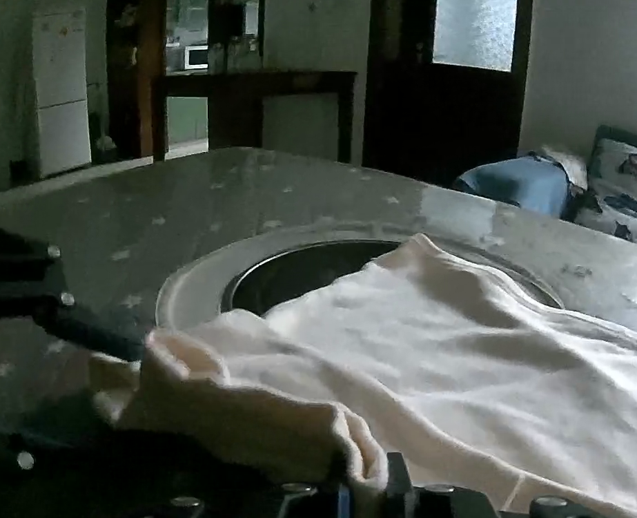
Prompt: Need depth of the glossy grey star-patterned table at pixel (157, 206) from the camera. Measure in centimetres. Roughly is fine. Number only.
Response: 62

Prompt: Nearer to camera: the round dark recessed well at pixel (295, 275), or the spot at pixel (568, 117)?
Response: round dark recessed well at pixel (295, 275)

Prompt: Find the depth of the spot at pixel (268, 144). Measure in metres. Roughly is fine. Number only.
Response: 3.12

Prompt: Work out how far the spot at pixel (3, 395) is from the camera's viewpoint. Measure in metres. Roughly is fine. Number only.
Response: 0.27

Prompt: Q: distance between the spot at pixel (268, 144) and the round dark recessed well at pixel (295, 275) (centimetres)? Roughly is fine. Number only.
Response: 279

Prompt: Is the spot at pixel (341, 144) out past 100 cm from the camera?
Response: Yes.

